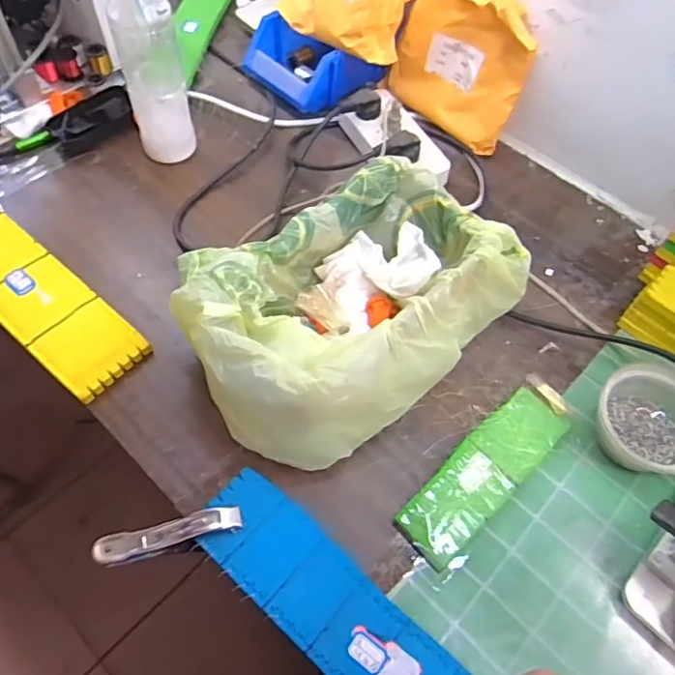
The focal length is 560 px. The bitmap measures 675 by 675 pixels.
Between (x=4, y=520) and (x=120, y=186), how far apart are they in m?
0.74

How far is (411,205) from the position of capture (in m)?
0.54

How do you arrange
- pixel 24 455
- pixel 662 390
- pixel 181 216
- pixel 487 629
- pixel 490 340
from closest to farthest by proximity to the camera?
pixel 487 629 < pixel 662 390 < pixel 490 340 < pixel 181 216 < pixel 24 455

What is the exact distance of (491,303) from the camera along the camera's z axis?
1.758 feet

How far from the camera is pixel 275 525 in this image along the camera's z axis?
0.44 metres

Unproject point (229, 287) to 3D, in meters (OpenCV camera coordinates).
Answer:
(-0.085, -0.039, 0.444)

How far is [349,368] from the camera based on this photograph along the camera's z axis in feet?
1.42

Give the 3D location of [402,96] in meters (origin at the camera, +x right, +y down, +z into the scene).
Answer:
(0.086, -0.317, 0.738)

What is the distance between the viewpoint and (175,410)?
1.681 ft

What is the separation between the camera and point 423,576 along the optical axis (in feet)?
1.47

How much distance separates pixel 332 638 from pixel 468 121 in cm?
58.6

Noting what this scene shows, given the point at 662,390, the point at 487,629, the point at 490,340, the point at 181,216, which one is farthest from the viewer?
the point at 181,216

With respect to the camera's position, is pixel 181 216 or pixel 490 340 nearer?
pixel 490 340

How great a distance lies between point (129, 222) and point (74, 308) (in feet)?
0.41

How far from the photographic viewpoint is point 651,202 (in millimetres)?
633

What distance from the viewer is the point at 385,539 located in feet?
1.51

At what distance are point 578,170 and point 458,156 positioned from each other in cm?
14.4

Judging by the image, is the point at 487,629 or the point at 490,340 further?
the point at 490,340

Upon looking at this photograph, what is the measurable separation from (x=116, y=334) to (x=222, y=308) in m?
0.15

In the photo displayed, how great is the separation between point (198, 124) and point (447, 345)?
0.44 m

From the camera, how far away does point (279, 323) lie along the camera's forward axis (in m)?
0.49

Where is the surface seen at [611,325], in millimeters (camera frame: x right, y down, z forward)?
(282, -12, 579)

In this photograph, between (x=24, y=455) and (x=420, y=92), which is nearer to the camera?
(x=420, y=92)
